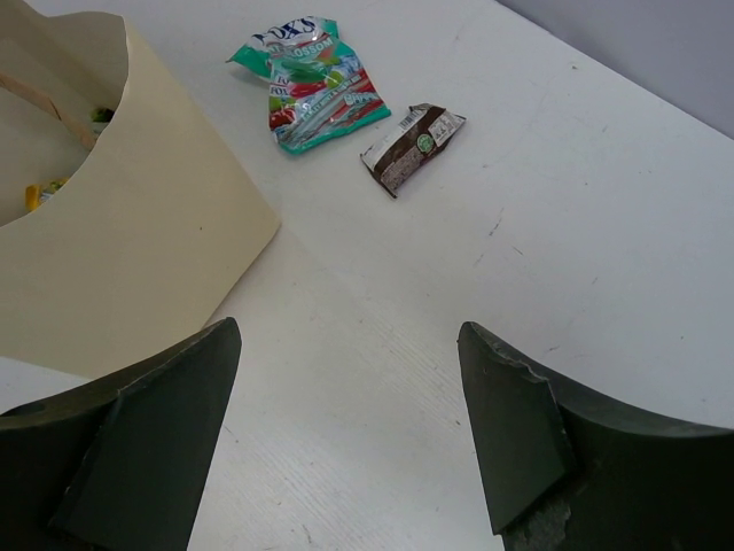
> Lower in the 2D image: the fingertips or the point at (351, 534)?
The point at (351, 534) is lower in the 2D image.
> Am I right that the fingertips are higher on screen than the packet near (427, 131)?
No.
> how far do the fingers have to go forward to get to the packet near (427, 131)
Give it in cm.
It's 32.0 centimeters.
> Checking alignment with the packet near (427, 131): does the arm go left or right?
For the packet near (427, 131), it's right.
